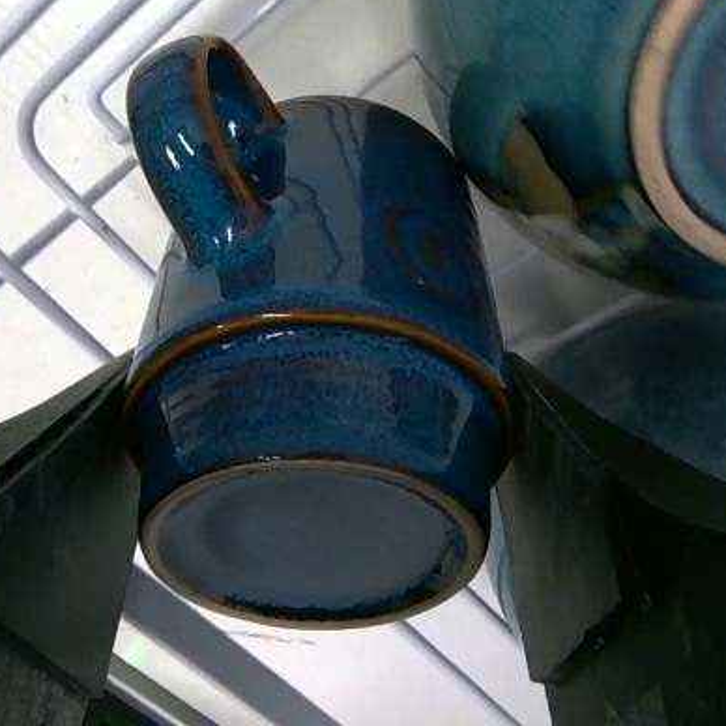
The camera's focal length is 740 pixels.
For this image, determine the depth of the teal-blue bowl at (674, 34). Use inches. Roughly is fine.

4

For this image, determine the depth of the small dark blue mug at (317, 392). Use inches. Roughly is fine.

4

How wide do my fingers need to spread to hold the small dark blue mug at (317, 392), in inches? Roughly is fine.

2

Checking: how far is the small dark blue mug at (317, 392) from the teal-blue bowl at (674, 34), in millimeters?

69

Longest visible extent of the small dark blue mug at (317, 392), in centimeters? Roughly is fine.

10

